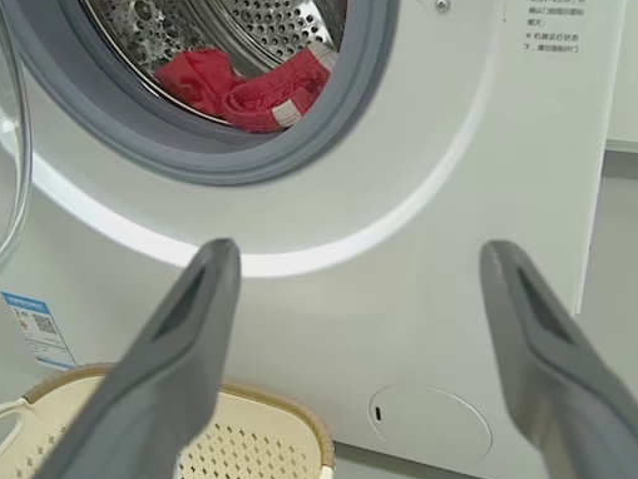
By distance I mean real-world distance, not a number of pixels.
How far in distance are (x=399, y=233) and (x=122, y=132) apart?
0.235 meters

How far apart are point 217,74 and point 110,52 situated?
9.9cm

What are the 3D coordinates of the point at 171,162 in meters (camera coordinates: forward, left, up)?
(0.473, 0.114, 0.060)

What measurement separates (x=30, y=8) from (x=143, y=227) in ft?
0.618

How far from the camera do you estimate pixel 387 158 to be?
403mm

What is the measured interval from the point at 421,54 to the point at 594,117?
10.4 centimetres

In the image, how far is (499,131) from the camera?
0.348 m

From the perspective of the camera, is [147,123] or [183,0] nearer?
[147,123]

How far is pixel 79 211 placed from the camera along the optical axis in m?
0.521

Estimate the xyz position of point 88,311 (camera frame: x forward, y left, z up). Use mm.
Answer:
(592, 223, -69)

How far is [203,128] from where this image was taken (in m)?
0.513

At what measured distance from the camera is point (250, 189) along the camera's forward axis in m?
0.462

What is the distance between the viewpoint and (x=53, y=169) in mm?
525

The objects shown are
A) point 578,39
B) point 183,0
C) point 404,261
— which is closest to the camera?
point 578,39

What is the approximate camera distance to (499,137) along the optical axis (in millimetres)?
350

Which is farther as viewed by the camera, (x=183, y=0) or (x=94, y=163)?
(x=183, y=0)

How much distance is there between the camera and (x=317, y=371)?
0.520m
